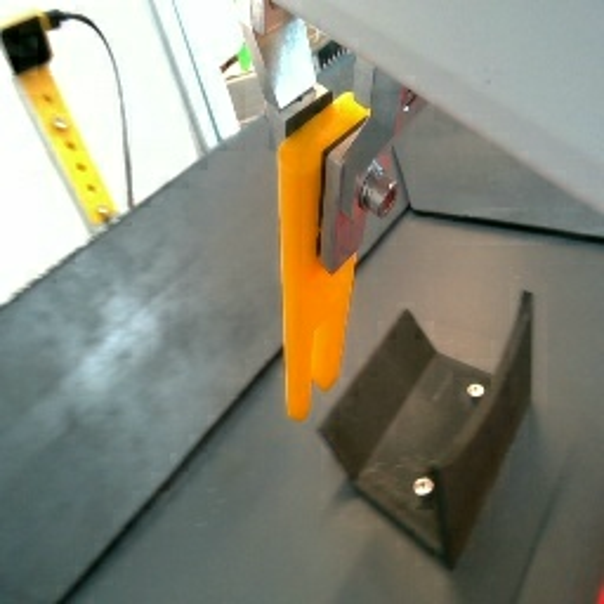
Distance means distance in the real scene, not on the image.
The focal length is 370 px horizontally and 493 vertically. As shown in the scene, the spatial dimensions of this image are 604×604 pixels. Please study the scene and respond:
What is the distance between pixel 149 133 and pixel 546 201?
49.6cm

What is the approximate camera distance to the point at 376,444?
28.8cm

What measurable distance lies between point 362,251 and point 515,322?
24.8 centimetres

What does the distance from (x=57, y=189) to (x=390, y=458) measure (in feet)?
1.506

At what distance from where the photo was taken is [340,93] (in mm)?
539

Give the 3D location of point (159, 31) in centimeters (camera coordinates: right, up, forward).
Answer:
(-18.2, 27.5, 49.1)

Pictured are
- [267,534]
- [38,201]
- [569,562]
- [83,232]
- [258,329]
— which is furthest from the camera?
[83,232]

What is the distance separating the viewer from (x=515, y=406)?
25.0 cm

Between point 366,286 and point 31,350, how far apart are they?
34.9 centimetres

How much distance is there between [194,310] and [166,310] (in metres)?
0.029

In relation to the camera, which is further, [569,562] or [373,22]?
[569,562]

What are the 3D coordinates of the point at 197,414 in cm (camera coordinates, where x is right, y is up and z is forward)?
(-9.6, -8.1, 36.3)

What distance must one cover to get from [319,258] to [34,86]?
0.403 metres

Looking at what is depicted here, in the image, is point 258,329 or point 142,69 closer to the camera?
point 258,329

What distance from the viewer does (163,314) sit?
385 mm

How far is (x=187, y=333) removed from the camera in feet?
1.264

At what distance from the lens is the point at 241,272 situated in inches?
16.56

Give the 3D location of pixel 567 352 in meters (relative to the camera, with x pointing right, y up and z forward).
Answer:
(0.215, -0.029, 0.288)

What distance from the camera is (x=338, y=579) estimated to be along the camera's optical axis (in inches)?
9.52

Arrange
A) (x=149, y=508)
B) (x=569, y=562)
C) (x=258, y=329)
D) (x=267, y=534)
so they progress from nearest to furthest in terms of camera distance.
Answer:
(x=569, y=562)
(x=267, y=534)
(x=149, y=508)
(x=258, y=329)

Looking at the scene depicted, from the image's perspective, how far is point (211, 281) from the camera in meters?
0.409

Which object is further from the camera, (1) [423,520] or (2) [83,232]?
(2) [83,232]

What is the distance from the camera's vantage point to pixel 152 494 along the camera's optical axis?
33.4 cm
